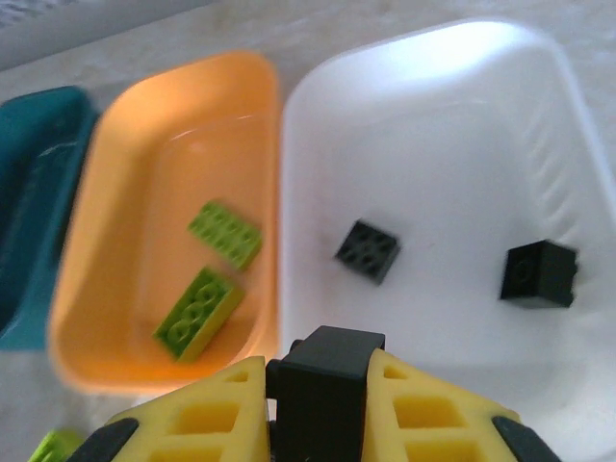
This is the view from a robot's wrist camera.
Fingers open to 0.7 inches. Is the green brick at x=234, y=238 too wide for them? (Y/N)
Y
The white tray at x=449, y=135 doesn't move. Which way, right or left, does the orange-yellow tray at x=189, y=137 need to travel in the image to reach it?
Right
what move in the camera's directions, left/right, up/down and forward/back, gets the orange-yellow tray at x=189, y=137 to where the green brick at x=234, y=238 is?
2 inches right, then 4 inches down, then 3 inches back
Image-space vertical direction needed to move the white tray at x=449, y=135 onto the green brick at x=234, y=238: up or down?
Down
